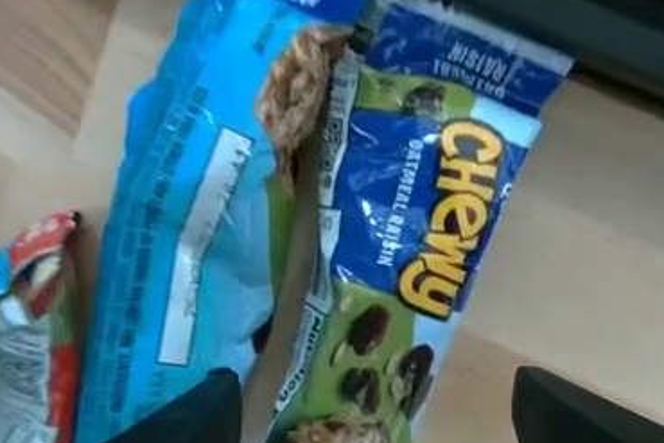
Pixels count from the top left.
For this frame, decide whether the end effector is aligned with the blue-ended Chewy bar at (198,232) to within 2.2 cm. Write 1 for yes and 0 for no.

0

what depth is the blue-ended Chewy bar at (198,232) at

10.0 cm

